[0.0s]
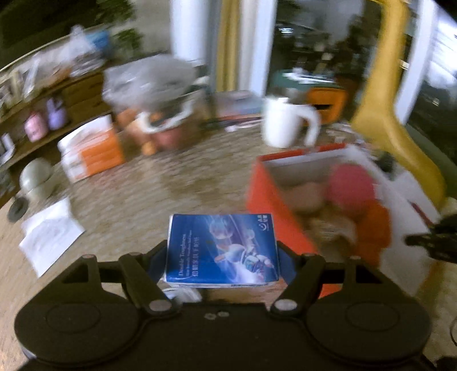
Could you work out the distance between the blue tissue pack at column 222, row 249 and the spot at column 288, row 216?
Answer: 13.2 centimetres
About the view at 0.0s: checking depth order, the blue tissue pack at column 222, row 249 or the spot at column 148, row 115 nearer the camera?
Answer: The blue tissue pack at column 222, row 249
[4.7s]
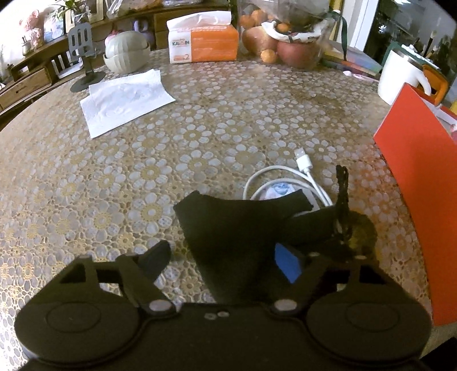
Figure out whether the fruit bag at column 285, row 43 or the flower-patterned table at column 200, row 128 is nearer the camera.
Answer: The flower-patterned table
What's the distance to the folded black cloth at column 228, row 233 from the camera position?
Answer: 15.9 centimetres
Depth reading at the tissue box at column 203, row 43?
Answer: 32.0 centimetres
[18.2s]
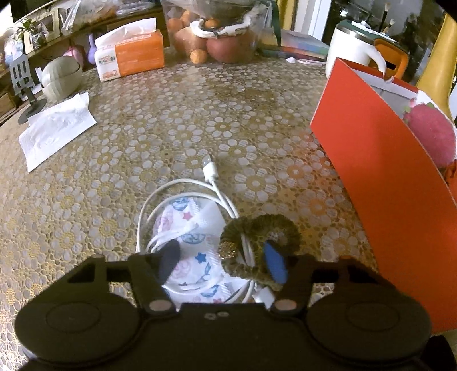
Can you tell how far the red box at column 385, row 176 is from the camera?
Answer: 14.5 centimetres
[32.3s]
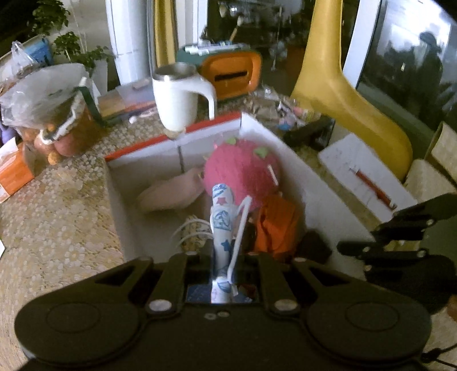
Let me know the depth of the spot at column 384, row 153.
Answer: 70.1 centimetres
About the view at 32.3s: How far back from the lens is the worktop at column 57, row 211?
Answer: 30.4 centimetres
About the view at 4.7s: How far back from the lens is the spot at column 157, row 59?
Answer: 37.1 centimetres
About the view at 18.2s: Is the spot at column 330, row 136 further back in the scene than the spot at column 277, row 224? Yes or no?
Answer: Yes
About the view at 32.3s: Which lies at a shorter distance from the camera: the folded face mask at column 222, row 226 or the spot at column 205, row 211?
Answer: The folded face mask at column 222, row 226
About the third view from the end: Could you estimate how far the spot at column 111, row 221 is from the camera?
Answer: 17.4 centimetres
